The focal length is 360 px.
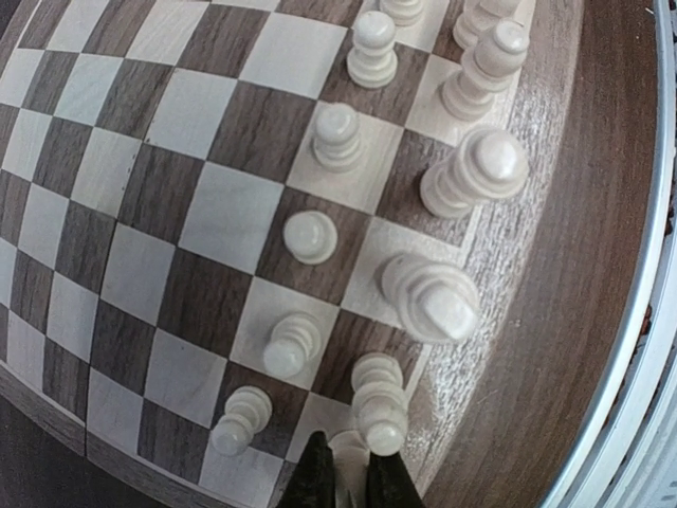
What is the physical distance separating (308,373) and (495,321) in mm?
64

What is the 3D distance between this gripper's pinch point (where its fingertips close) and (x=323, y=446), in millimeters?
15

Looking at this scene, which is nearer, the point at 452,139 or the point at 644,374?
the point at 452,139

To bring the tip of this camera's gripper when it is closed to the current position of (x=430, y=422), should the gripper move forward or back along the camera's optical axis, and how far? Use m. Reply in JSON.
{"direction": "forward", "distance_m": 0.020}

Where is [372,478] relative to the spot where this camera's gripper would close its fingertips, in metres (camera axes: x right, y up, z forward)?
(0.005, 0.002, -0.019)

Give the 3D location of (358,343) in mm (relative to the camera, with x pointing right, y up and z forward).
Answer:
(3, -25, 112)

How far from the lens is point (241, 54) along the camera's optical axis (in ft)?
0.35

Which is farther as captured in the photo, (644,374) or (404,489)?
(644,374)

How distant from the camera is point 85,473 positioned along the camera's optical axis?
0.15 metres

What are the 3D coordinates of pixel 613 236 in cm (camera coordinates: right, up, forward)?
(12.0, 1.3, 13.0)

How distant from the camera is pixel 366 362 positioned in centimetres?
10.6

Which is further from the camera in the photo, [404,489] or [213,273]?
[213,273]

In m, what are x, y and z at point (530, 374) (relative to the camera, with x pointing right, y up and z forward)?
(0.078, -0.047, 0.135)

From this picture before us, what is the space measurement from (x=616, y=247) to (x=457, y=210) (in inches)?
3.81

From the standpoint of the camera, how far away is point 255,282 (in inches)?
4.41

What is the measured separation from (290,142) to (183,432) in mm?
113

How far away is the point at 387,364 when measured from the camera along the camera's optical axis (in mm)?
106

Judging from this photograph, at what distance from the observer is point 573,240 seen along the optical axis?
13.1 cm

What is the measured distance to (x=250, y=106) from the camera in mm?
109

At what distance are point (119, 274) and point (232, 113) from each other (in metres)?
0.07

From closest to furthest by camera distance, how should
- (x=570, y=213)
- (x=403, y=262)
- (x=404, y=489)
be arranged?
(x=404, y=489) → (x=403, y=262) → (x=570, y=213)

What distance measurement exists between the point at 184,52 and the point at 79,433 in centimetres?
16.8

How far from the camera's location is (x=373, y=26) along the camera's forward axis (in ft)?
0.26

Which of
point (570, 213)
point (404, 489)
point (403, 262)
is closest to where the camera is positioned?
point (404, 489)

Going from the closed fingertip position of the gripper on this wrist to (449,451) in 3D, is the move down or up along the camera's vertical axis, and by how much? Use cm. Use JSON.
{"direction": "down", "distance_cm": 2.9}

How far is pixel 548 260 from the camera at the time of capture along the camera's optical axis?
132 mm

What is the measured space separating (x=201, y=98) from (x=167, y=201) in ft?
0.12
